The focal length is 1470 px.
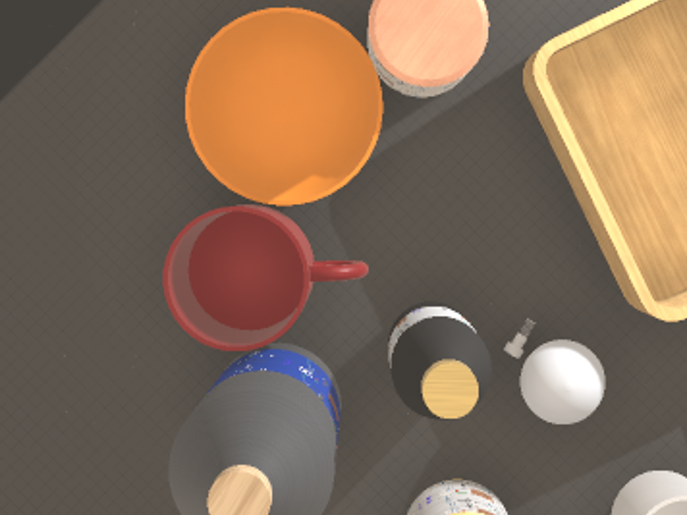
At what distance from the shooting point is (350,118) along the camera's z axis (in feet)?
3.260

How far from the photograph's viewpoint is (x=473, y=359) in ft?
2.762

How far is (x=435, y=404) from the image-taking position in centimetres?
78.0

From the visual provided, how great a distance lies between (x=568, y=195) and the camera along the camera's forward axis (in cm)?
100.4

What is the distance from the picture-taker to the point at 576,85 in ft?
3.272
